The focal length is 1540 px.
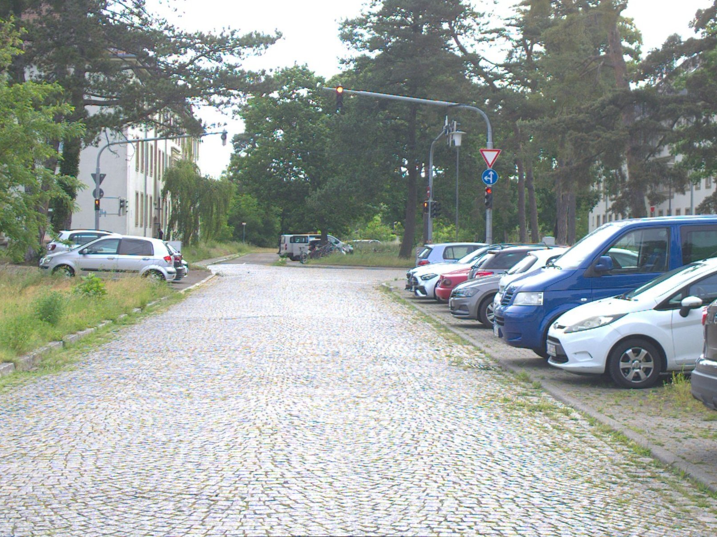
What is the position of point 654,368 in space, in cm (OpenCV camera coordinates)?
(326, 110, 1700)

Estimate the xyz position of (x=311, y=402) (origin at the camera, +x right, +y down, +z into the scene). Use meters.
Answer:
(-0.44, 1.25, 14.38)

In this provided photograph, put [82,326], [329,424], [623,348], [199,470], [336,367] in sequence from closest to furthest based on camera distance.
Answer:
[199,470]
[329,424]
[623,348]
[336,367]
[82,326]

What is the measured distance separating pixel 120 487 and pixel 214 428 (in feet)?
9.55

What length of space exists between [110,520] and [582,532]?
256cm

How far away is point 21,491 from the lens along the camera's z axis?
9294 millimetres

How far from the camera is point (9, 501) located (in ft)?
29.1

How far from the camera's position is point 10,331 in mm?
19649

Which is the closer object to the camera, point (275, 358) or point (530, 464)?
point (530, 464)

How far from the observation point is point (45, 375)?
17.7 m

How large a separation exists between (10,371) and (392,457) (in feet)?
24.5

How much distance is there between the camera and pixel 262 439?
11635 mm

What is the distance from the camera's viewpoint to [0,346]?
61.3ft

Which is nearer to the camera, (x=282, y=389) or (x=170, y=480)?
(x=170, y=480)

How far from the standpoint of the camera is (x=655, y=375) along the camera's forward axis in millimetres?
17046

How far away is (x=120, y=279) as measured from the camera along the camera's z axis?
34781mm

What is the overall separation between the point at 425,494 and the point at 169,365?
971 cm

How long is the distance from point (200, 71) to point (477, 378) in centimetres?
4918

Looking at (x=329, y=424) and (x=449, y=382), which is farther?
(x=449, y=382)

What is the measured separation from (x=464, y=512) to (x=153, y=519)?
1.75 metres

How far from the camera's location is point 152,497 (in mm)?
8897

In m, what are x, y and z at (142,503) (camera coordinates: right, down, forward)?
(-1.24, 1.34, 8.80)

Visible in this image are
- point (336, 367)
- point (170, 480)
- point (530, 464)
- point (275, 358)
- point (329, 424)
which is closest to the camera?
point (170, 480)
